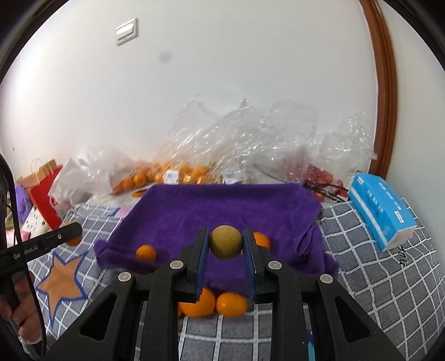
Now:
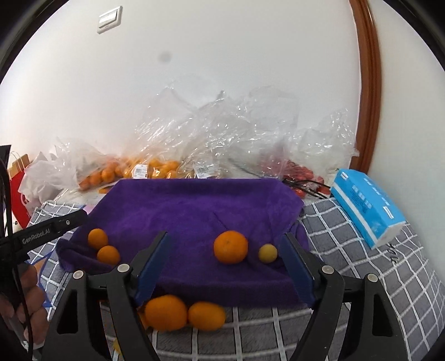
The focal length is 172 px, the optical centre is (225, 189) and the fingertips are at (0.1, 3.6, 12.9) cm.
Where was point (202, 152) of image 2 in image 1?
[229, 160]
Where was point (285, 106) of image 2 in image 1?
[304, 117]
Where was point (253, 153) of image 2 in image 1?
[276, 160]
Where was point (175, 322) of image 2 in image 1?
[205, 310]
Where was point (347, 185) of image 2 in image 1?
[362, 189]
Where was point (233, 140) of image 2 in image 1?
[258, 148]
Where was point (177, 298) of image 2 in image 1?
[208, 289]
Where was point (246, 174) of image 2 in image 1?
[270, 179]
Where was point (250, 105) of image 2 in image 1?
[271, 118]
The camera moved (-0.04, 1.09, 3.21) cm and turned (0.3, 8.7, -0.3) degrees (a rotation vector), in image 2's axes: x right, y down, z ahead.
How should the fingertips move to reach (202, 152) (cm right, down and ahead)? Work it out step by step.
Match in image 1: (229, 160)
Lens distortion: small
With the camera's turn undone = (229, 160) rotated by (-0.3, -8.7, 0.3) degrees = (203, 161)
Parallax in y = 161 − 152 = 9 px, too small to triangulate
Depth ≈ 34.7 cm
Right of the camera ≈ -4.8 cm
Down from the camera ≈ -7.5 cm
Offset = (right, down, depth) − fingertips = (-4.8, -7.5, 34.7) − (0.1, 3.6, 12.9) = (-4.9, -11.1, 21.8) cm
Between the fingers? no
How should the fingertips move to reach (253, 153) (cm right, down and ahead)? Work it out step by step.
Match in image 1: (276, 160)
Lens distortion: small
With the camera's turn undone = (276, 160) rotated by (-0.3, -8.7, 0.3) degrees = (249, 162)
Parallax in y = 162 − 153 = 9 px, too small to triangulate
Depth ≈ 31.3 cm
Right of the camera = (x − centre x) × depth ÷ focal length = (253 − 225) × 31.3 ÷ 172 = 5.1 cm
Down from the camera = (y − centre y) × depth ÷ focal length = (153 − 189) × 31.3 ÷ 172 = -6.6 cm
Offset = (right, down, depth) − fingertips = (5.1, -6.6, 31.3) − (0.1, 3.6, 12.9) = (5.0, -10.2, 18.4) cm
Between the fingers? no
